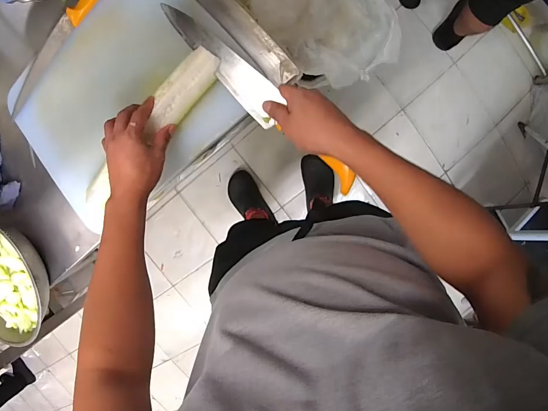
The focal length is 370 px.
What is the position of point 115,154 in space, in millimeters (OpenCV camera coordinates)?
(-207, -66, 444)

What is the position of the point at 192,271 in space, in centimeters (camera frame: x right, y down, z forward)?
(-34.2, 28.7, 151.3)

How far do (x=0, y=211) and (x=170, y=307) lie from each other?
1.078 metres

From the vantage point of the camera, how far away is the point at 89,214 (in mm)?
544

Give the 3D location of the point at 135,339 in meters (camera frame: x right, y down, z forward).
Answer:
(-0.147, 0.153, 0.365)

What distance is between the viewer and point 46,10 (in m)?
0.512

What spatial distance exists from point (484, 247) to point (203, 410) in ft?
0.997

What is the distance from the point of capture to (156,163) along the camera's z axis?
1.510 feet

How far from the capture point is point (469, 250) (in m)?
0.337

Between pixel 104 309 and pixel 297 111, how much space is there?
319mm

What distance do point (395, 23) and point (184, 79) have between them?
572mm

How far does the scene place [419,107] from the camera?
1251 mm

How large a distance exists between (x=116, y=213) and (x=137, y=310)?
0.420ft

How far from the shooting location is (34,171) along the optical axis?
593mm

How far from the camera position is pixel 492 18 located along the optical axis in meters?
0.745

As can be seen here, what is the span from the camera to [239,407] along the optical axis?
10.13 inches

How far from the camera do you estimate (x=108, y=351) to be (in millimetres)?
330
